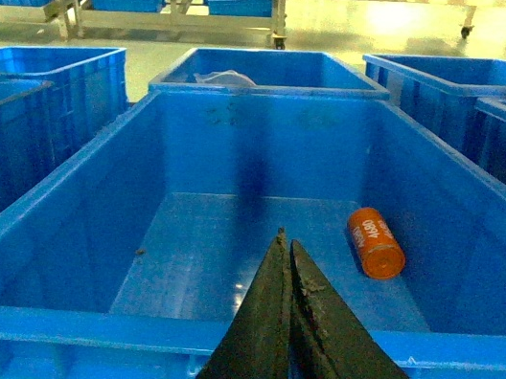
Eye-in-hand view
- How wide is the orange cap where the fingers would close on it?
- approximately 4.3 centimeters
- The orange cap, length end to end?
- approximately 8.8 centimeters
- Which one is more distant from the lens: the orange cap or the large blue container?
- the orange cap
